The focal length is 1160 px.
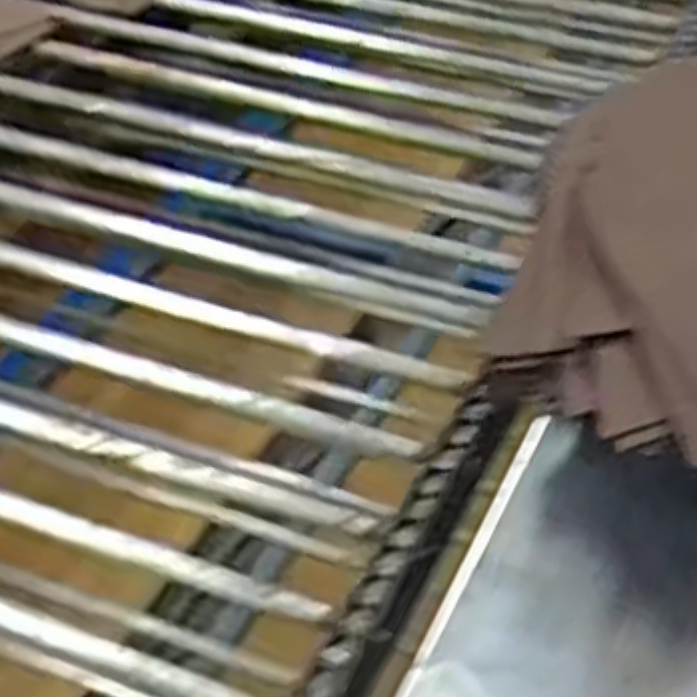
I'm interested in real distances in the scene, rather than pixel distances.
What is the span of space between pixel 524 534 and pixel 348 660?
10.7 cm

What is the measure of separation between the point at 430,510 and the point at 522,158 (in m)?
0.327

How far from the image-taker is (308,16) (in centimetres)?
100.5

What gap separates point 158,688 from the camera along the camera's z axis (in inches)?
22.37

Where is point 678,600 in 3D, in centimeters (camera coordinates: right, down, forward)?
(16.0, 12.3, 54.8)

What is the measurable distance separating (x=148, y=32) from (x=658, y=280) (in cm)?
51.2

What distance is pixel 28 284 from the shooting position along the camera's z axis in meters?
0.795

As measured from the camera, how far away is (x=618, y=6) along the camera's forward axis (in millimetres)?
947

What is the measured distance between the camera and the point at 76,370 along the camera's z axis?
74.8 cm

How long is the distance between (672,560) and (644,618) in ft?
0.125

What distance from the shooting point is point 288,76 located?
94.4cm

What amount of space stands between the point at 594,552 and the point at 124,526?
25.6cm

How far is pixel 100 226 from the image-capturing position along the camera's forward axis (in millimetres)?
840

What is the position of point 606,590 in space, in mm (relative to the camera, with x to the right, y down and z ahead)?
(126, 119, 556)

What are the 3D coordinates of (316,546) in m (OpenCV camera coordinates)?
(-0.015, 0.104, 0.616)

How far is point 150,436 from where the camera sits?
0.681 metres

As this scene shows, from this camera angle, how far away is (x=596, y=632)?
538 mm

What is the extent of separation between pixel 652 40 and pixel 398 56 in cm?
21.3
